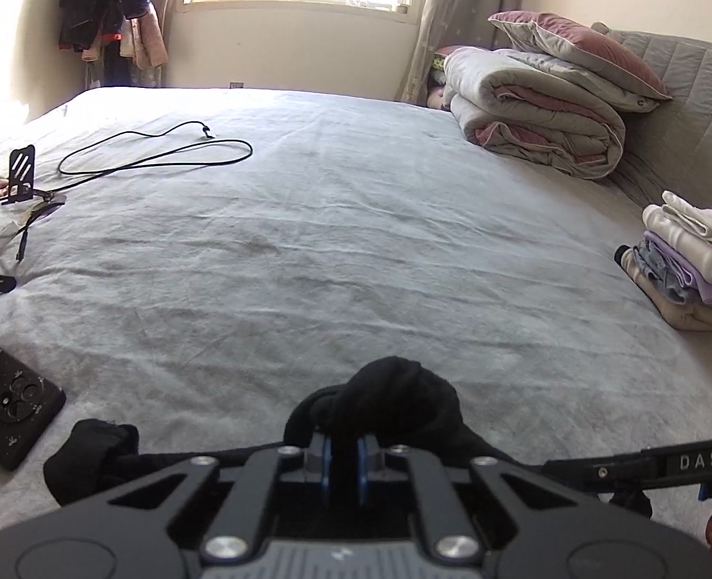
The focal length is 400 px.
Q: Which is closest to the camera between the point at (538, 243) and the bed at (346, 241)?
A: the bed at (346, 241)
